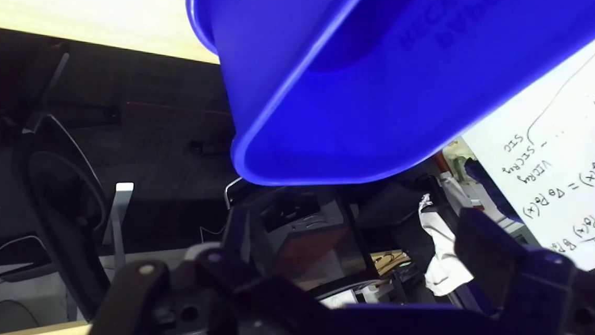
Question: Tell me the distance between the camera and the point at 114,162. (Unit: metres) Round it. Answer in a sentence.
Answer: In camera coordinates, the point at 114,162 has a depth of 2.0m.

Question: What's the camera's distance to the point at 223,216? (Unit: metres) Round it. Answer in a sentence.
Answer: The distance from the camera to the point at 223,216 comes out to 2.9m.

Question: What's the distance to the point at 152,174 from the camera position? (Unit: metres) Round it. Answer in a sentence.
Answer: The distance between the lens and the point at 152,174 is 2.2m.

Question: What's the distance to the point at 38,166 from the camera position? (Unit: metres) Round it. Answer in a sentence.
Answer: As far as I can tell, the point at 38,166 is 1.2m from the camera.

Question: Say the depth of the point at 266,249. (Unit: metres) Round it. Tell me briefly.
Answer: The point at 266,249 appears at a camera distance of 1.8m.

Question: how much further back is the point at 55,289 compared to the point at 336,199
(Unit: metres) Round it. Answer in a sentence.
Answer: The camera's distance to the point at 55,289 is greater than its distance to the point at 336,199 by 0.6m.

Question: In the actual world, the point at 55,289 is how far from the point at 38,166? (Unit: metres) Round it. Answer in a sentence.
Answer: The real-world distance between the point at 55,289 and the point at 38,166 is approximately 1.7m.

